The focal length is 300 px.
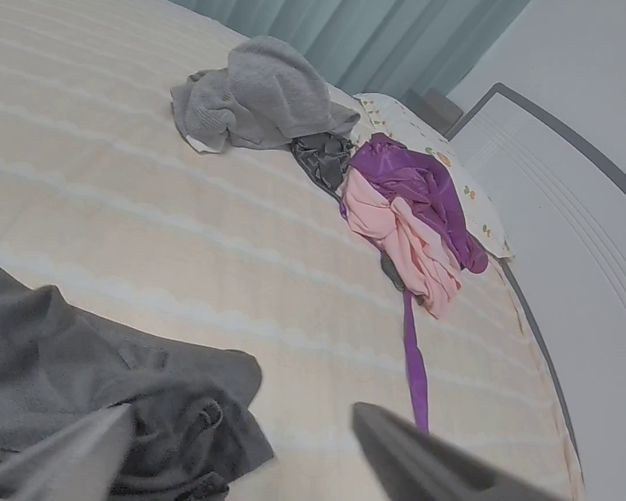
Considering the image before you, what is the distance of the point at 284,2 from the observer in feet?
3.663

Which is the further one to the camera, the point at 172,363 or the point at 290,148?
the point at 290,148

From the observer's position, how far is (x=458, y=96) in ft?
4.554

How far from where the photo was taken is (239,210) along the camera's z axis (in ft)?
0.946

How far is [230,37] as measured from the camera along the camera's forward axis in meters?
0.810

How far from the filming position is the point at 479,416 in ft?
1.115

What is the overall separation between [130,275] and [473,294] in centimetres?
59.7

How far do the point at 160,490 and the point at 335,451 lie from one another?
0.129m

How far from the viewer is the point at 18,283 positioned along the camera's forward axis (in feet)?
0.360

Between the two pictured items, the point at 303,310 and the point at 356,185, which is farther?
the point at 356,185

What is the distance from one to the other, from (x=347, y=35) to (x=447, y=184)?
4.023ft

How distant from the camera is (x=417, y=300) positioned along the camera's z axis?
40.5 centimetres

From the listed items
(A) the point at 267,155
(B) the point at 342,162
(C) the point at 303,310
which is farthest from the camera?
(B) the point at 342,162

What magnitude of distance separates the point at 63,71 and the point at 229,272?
0.332 metres

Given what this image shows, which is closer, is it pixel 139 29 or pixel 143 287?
pixel 143 287

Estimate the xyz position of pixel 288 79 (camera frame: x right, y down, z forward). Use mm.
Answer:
(-24, -224, 366)

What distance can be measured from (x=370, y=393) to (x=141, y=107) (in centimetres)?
38.8

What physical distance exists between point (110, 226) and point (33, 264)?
6.3 cm

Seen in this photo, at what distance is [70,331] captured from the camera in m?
0.117

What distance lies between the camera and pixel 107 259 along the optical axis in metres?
0.170

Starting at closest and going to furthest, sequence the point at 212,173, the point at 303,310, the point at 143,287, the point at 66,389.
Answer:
the point at 66,389
the point at 143,287
the point at 303,310
the point at 212,173

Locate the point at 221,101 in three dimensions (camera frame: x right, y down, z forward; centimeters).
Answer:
(-9.3, -16.2, 29.6)

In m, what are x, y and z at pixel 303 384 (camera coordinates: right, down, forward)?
(-0.005, 0.099, 0.212)
